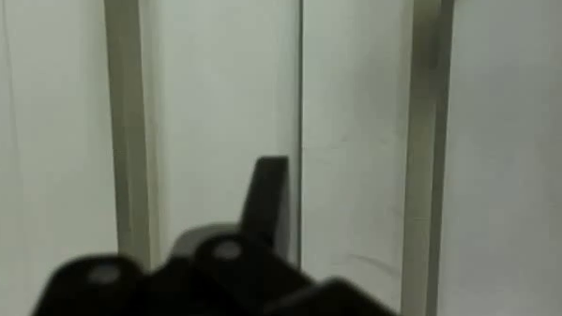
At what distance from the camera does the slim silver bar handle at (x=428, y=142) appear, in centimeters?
27.0 cm.
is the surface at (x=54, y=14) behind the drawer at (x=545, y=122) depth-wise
Yes.
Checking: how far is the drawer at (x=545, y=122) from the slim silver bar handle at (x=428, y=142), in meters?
0.047 m.
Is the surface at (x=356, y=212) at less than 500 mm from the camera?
Yes.
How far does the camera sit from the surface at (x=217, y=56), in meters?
0.356 m.
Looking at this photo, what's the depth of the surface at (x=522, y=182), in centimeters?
27.7 cm.
